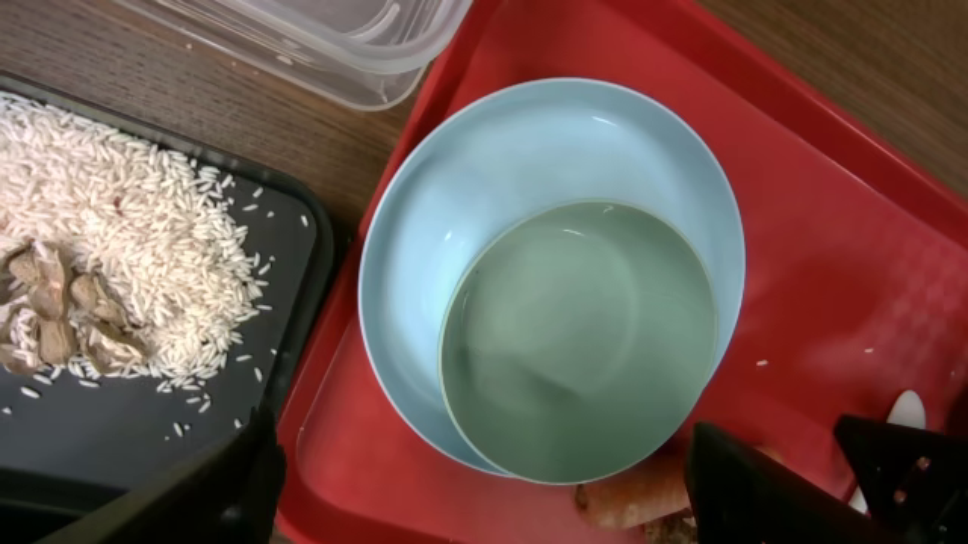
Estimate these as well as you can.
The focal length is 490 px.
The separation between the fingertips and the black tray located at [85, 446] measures 208 mm.
